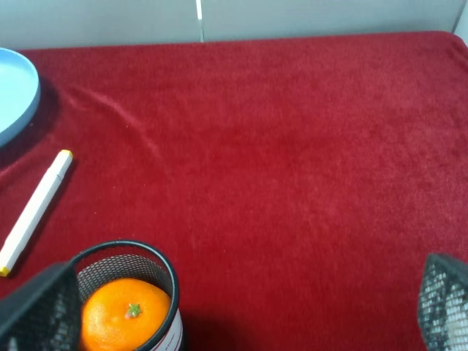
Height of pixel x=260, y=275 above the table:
0.0 centimetres
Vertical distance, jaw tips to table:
25.5 centimetres
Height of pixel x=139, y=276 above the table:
4.9 centimetres
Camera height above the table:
36.7 centimetres
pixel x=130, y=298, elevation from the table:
6.6 centimetres
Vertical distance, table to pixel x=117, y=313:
6.9 centimetres
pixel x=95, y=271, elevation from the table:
7.1 centimetres
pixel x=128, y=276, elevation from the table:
5.1 centimetres
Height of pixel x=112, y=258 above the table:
7.5 centimetres
